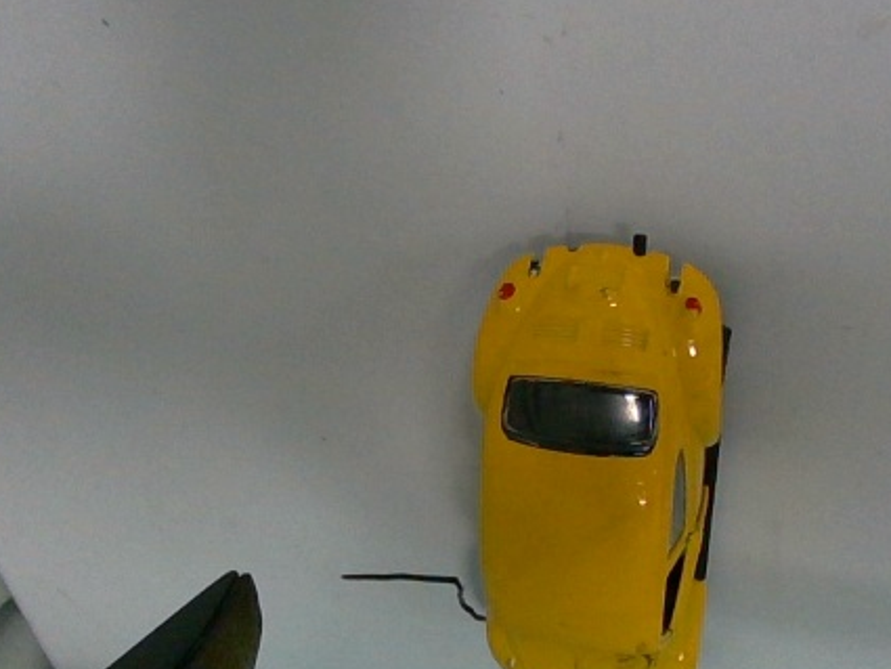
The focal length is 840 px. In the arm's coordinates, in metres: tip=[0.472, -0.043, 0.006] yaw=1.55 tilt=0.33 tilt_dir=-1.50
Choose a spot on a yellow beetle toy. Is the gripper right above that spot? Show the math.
Yellow beetle toy: at (596, 472)
Where the gripper would land: (643, 407)
Gap right in the picture ≈ -0.006 m
Gap up in the picture ≈ -0.011 m
Picture right, in the arm's axes = (cos(yaw), sin(yaw)) = (cos(1.55), sin(1.55)) = (0.021, 1.000)
Picture up, in the arm's axes = (-sin(yaw), cos(yaw)) = (-1.000, 0.021)
Move = gap right · picture right + gap up · picture up = -0.006 · (0.021, 1.000) + (-0.011) · (-1.000, 0.021) = (0.011, -0.006) m
Target = tip + move = (0.472, -0.043) + (0.011, -0.006) = (0.483, -0.049) m
Length of the move = √(0.011² + (-0.006)²) = 0.013 m
Lined up (within 0.02 m)? 0.013 < 0.02, so yes
